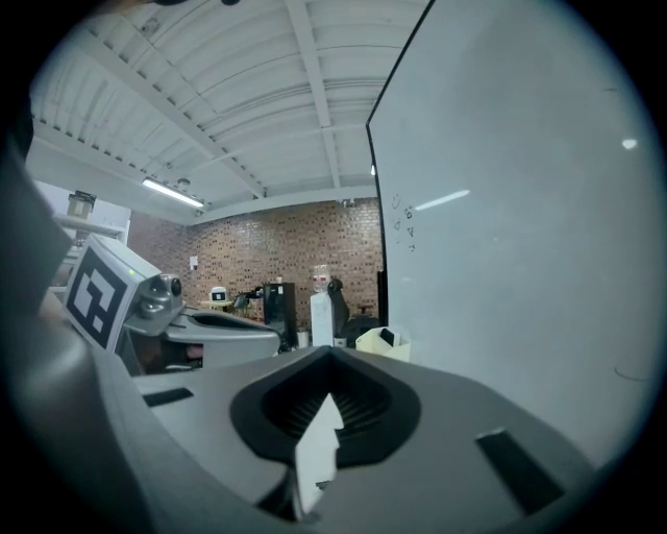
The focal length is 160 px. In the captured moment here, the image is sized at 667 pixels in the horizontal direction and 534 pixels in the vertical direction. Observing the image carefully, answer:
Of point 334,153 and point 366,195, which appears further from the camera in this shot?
point 366,195

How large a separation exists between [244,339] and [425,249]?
0.321 m

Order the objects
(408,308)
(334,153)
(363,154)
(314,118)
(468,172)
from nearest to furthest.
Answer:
(468,172)
(408,308)
(314,118)
(334,153)
(363,154)

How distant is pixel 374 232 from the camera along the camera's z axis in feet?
8.470

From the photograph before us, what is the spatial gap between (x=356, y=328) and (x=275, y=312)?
1.223 meters

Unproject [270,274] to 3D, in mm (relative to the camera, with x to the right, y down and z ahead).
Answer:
(-1124, 180, 2742)

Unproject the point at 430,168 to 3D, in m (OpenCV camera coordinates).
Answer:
(0.187, -0.183, 0.242)

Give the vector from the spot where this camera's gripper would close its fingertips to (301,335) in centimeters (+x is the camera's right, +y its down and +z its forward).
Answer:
(-46.5, 103.4, 217.8)

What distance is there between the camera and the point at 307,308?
2.615 metres

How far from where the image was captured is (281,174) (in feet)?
8.164

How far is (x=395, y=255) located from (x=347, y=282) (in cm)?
220.1

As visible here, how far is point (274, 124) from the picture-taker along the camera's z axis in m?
1.448

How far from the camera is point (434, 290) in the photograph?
261mm

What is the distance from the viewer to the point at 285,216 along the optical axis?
2.793m

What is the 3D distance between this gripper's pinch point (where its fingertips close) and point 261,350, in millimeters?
62

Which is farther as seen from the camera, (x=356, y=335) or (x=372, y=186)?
(x=372, y=186)

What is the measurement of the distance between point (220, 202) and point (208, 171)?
1.153 meters

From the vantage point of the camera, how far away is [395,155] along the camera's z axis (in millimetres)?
350

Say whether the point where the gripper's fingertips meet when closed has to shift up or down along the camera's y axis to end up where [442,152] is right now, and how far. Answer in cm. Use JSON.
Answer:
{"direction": "up", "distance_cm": 25.0}

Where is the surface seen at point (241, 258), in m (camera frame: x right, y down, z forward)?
(-1.793, -0.134, 2.846)

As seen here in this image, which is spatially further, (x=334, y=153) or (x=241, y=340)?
(x=334, y=153)

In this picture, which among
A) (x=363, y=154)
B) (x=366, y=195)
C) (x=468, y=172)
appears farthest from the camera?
(x=366, y=195)

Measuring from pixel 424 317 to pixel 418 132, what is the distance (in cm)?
38.8

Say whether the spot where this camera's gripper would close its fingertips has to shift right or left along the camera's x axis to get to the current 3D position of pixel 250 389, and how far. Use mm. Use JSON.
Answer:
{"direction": "left", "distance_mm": 28}

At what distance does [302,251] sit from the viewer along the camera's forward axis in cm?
269.7

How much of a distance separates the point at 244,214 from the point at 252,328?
3.439 meters

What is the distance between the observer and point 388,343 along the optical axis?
34.8cm
